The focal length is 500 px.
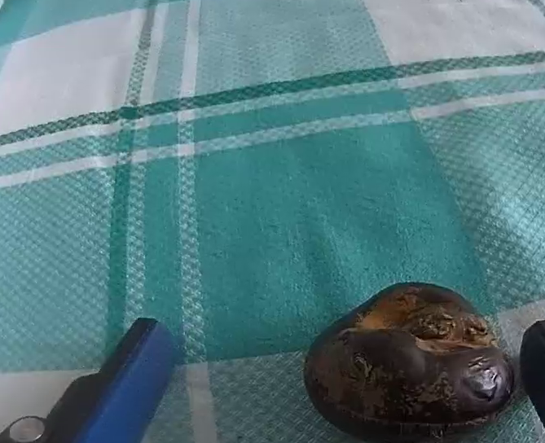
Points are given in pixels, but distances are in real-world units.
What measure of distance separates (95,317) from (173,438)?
0.134 ft

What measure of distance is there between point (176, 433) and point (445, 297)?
0.070 meters

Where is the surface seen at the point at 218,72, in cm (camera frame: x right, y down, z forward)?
(-2.1, -5.6, 18.6)

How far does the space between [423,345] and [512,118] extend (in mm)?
101

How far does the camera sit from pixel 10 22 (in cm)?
24.5

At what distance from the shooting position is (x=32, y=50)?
0.220 meters

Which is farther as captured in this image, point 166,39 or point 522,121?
point 166,39

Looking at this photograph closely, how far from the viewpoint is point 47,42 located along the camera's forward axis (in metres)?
0.222

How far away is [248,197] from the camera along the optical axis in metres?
0.149

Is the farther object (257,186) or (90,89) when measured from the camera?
(90,89)

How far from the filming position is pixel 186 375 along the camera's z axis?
0.120 m

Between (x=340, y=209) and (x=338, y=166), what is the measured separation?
0.053ft

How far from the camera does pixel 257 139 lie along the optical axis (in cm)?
16.2

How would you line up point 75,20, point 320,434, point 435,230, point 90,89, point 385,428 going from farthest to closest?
point 75,20 > point 90,89 > point 435,230 > point 320,434 > point 385,428

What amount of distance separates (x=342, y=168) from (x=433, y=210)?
0.031 metres

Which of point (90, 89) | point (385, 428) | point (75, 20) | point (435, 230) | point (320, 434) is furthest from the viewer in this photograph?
point (75, 20)

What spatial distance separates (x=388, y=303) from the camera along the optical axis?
0.341ft

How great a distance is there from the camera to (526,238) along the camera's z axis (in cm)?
12.7

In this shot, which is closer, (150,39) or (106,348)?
(106,348)

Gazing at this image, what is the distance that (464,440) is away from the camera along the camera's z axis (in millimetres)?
101

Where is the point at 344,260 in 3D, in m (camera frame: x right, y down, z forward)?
(0.019, 0.011, 0.132)

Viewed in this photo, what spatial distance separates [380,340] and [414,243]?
0.048 metres

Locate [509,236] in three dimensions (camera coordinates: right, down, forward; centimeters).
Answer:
(6.5, 0.5, 12.8)
